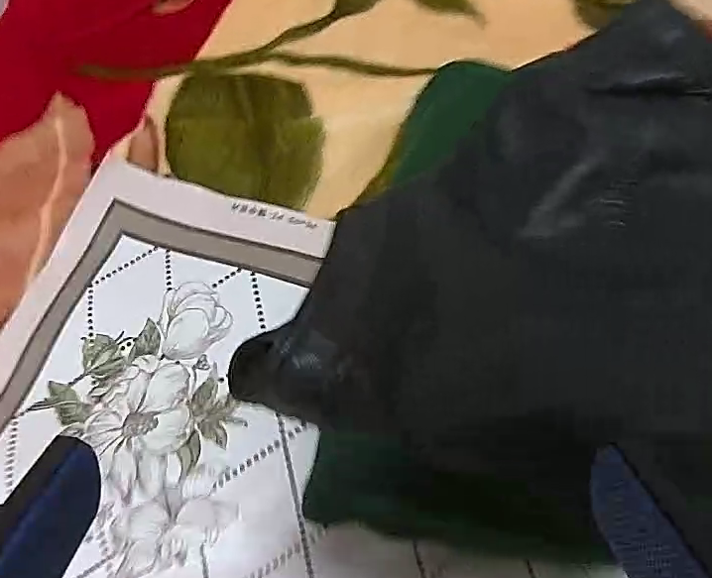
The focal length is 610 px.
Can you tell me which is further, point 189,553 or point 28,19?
point 28,19

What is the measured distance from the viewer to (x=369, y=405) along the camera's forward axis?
0.25 meters

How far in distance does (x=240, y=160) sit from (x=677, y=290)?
326 mm

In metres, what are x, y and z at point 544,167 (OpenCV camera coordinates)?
(0.094, -0.060, 0.289)

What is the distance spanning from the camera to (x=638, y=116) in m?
0.27

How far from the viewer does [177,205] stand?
43.2cm

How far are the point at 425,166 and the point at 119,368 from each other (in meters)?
0.23

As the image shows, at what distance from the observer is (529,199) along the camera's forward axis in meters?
0.29

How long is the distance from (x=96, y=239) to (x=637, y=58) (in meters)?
0.37

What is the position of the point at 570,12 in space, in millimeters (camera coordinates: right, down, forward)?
(217, -274, 543)

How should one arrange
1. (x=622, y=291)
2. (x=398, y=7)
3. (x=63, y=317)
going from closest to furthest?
1. (x=622, y=291)
2. (x=63, y=317)
3. (x=398, y=7)

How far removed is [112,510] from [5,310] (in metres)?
0.17

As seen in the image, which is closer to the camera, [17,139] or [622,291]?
[622,291]

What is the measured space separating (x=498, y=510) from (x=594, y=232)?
0.460 ft

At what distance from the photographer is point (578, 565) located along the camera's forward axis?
28.6 centimetres

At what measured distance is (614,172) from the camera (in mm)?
273

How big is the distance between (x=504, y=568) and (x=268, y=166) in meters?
0.32

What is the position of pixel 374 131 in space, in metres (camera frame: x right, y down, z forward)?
(0.015, -0.122, 0.465)

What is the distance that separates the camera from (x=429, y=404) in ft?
0.81

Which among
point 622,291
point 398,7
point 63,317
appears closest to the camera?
point 622,291

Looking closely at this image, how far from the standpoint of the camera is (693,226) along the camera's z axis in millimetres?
257

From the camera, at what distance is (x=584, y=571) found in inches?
11.22
